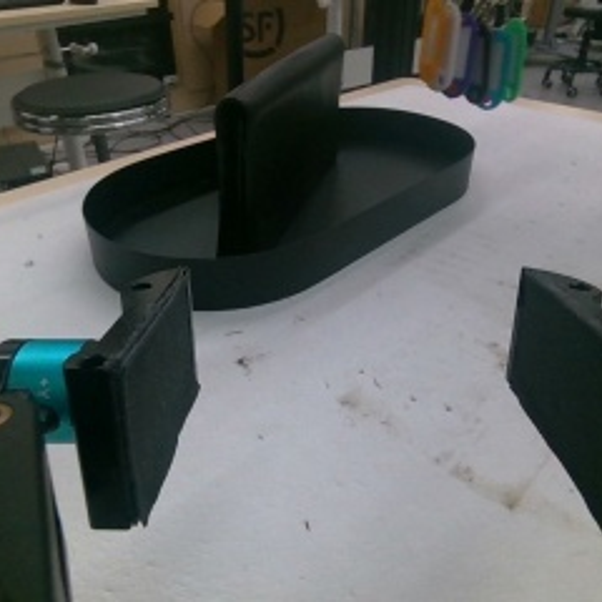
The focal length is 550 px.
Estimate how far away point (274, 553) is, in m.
0.166
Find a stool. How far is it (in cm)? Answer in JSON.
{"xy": [89, 104], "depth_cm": 103.6}
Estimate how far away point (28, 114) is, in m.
1.030
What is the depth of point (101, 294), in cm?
28.3
